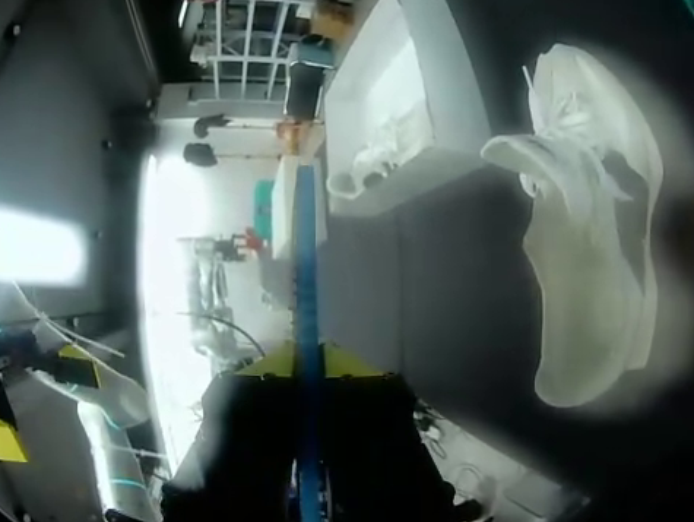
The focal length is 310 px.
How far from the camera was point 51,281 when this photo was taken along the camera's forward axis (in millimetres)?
2123

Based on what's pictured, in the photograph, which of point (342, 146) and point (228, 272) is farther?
point (228, 272)

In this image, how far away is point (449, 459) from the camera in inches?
57.93

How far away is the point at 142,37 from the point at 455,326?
463.2 cm

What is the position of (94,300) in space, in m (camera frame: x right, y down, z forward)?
(-3.364, 0.641, 3.120)

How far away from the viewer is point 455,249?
425mm

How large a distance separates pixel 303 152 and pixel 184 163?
180.9 centimetres

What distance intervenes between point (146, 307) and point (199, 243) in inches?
119.38

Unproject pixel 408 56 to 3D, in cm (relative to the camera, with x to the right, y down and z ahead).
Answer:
(12.1, -36.2, 46.0)

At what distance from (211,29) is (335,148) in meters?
3.945

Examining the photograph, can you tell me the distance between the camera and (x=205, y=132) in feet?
13.031

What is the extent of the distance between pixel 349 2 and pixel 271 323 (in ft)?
13.298

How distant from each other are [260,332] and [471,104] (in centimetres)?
410.7

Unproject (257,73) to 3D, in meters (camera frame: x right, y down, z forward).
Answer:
(-1.321, -2.857, 3.958)

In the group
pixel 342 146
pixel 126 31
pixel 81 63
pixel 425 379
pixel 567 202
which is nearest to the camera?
pixel 567 202

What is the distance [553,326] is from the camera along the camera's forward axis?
188mm

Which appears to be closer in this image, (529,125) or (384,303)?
(529,125)

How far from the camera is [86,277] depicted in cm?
295.8

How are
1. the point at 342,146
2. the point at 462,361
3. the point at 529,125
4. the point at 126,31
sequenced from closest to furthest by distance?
the point at 529,125, the point at 462,361, the point at 342,146, the point at 126,31

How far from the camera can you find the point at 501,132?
1.035 feet

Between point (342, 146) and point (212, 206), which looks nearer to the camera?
point (342, 146)

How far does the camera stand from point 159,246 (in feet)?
12.274

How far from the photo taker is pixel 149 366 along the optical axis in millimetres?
3622
